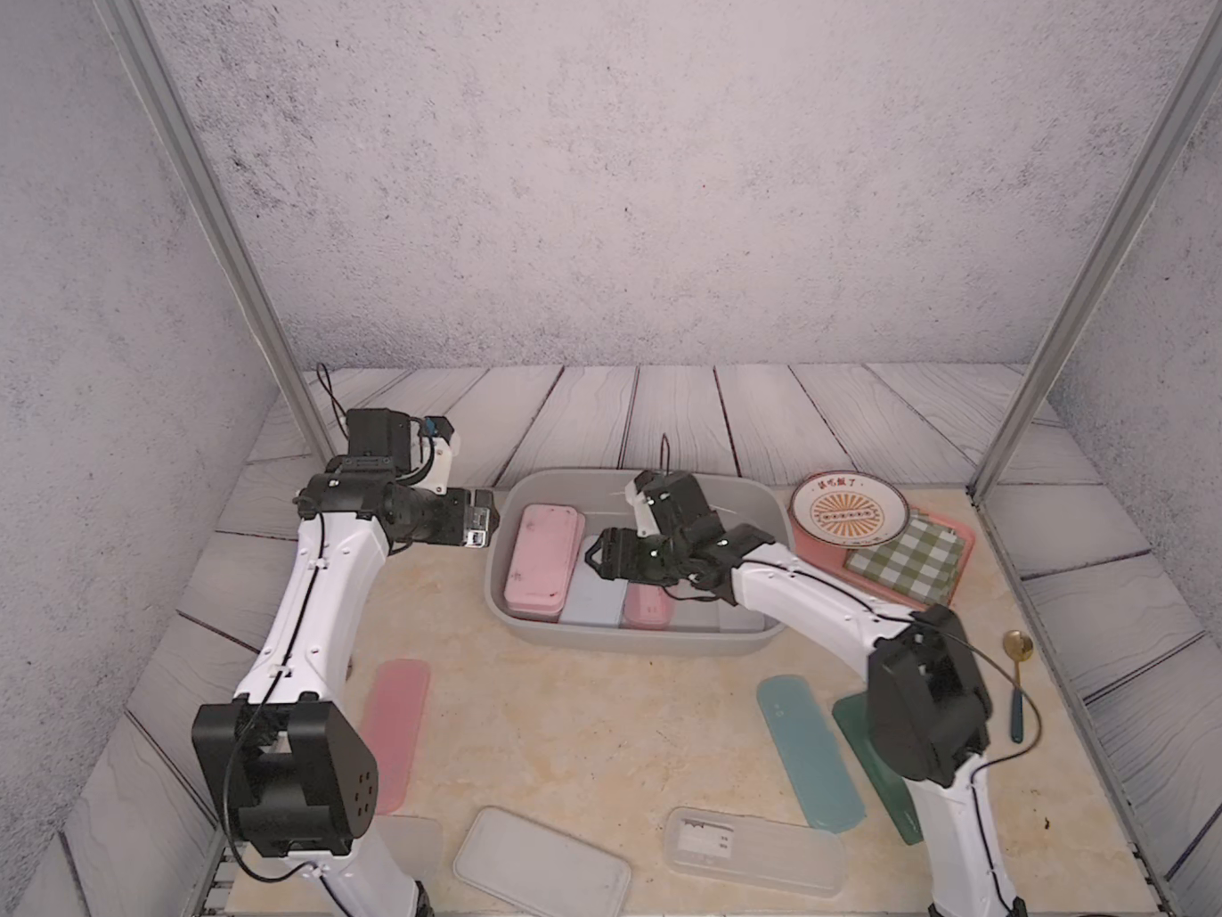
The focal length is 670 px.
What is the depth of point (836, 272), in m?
0.962
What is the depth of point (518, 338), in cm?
104.6
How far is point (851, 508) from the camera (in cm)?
119.1
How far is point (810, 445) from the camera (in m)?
1.207
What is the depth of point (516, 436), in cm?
117.8
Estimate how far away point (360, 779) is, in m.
0.496
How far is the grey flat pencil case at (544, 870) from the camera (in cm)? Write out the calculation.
True size ~ 20.9 cm
Endpoints: (463, 836), (624, 904)
Size in the image = sqrt((624 - 463)**2 + (904 - 836)**2) = 175 px
Depth = focal length * true size / size in the image = 670 * 20.9 / 175 = 80.0 cm
